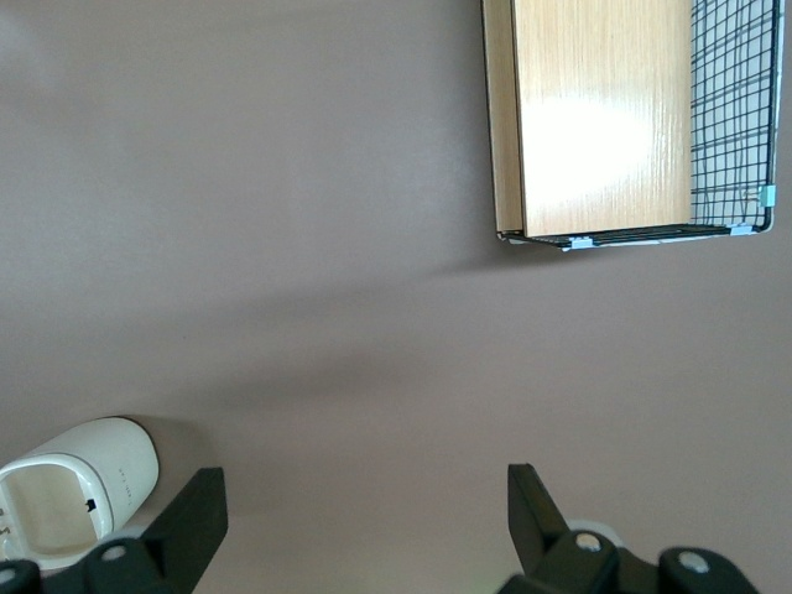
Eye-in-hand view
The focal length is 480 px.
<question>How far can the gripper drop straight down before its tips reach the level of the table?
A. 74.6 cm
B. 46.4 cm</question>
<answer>B. 46.4 cm</answer>
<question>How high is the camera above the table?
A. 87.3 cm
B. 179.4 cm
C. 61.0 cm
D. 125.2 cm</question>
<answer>C. 61.0 cm</answer>
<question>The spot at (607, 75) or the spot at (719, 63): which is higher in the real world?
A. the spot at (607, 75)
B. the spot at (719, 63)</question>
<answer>B. the spot at (719, 63)</answer>
